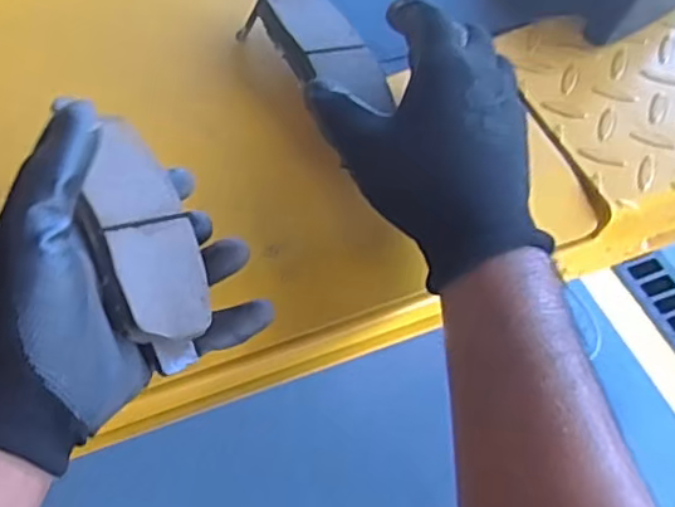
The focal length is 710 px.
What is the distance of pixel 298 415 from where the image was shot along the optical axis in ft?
4.63

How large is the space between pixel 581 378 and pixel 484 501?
7.2 centimetres

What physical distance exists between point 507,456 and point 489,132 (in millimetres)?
157

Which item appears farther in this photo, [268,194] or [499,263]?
[268,194]

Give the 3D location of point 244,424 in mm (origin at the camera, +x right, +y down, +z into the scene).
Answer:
(-194, 354, 1430)

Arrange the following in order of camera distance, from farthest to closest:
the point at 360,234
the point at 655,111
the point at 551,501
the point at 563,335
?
the point at 655,111 > the point at 360,234 > the point at 563,335 > the point at 551,501

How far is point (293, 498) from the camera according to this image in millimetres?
1377

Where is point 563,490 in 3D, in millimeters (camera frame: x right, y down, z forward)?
(93, 102, 318)

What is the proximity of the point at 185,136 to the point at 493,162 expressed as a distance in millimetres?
190

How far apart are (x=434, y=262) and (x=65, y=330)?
18.5 cm

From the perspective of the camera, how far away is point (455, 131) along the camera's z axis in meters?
0.37

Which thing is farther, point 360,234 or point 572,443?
point 360,234

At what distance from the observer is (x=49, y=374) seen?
270 mm

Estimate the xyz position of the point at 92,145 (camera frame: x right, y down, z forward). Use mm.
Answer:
(-106, -47, 297)

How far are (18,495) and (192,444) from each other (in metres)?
1.19

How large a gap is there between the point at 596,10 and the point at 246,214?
281 mm

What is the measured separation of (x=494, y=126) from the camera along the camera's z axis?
1.267 feet

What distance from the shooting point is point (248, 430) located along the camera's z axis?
4.675ft

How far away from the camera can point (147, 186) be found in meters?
0.35

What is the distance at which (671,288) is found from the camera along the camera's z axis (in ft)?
6.06

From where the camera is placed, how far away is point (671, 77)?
53.6 cm

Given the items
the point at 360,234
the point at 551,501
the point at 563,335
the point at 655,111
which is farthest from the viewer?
the point at 655,111

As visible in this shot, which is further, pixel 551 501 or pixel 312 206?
pixel 312 206
